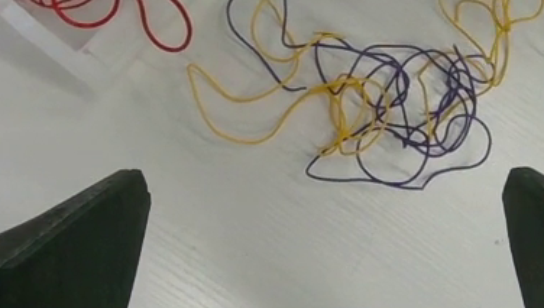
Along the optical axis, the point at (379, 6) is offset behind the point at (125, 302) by 27.8 centimetres.
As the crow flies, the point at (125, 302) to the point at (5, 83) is 31.0 centimetres.
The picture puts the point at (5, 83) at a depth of 40.6 centimetres.
